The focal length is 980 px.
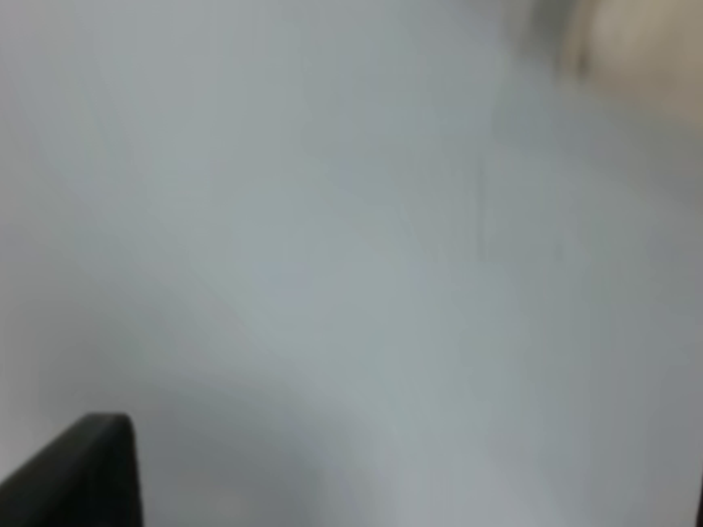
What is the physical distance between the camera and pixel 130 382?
36.3 centimetres

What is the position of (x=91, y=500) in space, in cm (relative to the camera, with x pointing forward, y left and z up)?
(10.9, 2.8, -2.6)

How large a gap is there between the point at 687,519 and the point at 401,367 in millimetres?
124

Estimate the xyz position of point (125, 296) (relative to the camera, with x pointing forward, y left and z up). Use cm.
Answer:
(35.5, 8.1, -1.2)

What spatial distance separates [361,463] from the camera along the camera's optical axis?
1.208 feet

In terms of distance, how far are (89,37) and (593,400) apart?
0.718ft

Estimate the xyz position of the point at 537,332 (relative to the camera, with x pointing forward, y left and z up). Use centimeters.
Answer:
(35.4, -6.8, -2.5)

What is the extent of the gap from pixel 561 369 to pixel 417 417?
5.6 cm

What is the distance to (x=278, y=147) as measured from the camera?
340 mm

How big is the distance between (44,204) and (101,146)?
2.9 cm

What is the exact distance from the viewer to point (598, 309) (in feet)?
1.15

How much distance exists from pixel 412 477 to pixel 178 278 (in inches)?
4.49

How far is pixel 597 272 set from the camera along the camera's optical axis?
1.142ft

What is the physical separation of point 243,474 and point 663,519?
0.522 feet

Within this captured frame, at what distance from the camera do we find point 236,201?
0.35 m

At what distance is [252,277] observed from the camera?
0.35 m

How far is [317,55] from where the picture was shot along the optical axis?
0.33 meters

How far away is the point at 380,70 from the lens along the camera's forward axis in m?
0.33
